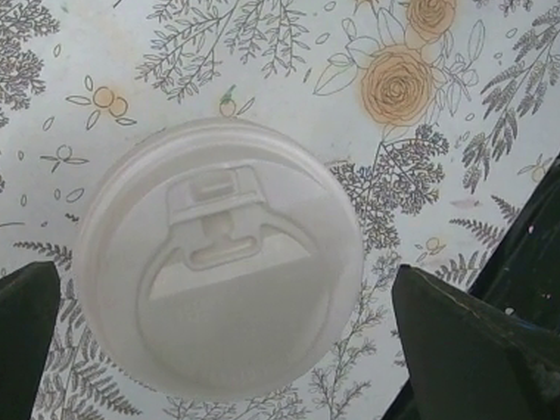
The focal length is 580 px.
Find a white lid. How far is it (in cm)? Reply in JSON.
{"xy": [218, 255], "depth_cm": 16.5}
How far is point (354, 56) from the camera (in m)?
0.286
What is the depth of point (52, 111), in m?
0.264
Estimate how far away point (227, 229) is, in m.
0.163
